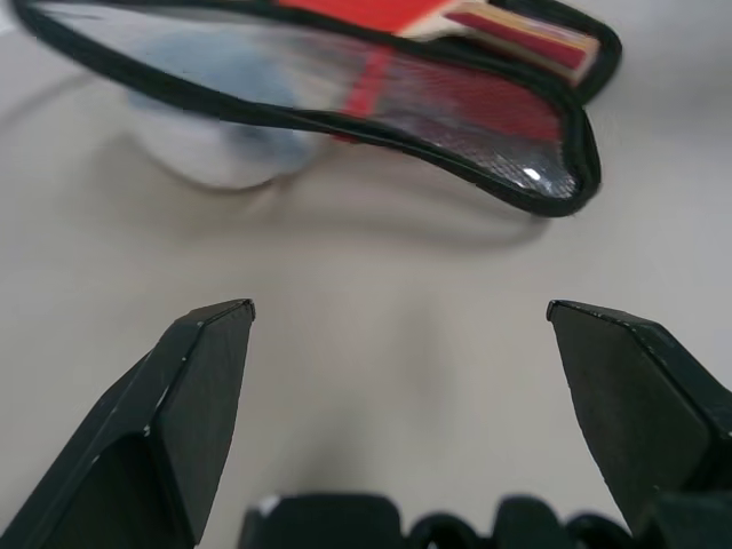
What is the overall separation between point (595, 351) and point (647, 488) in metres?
0.025

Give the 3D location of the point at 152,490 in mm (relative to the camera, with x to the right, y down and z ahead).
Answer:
(-29, 29, 61)

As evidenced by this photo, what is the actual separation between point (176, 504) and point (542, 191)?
175 mm

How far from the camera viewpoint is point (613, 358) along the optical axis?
0.258 ft

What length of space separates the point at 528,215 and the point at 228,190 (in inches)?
5.37

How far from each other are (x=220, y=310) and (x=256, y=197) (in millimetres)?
120

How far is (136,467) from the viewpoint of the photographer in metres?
0.058

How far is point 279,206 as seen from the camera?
0.198m

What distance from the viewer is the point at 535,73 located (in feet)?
0.767

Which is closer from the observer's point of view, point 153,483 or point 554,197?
point 153,483

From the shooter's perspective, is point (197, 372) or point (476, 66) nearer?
point (197, 372)

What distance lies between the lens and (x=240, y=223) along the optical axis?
191 mm

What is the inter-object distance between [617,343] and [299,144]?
0.469ft

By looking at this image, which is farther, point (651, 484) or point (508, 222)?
point (508, 222)

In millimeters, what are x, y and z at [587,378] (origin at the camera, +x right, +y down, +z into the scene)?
(43, 20, 87)

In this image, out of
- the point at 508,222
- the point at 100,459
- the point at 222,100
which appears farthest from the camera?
the point at 508,222

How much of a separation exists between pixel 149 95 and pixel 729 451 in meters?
0.171

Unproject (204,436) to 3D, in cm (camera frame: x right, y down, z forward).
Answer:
(-2.6, 2.5, 7.1)

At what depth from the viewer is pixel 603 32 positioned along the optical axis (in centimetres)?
27.4

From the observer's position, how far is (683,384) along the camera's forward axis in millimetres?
64

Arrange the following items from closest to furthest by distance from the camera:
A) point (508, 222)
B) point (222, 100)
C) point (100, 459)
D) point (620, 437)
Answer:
point (100, 459), point (620, 437), point (222, 100), point (508, 222)

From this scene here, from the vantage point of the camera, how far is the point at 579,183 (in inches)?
7.60

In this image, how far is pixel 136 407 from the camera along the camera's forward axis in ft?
0.198
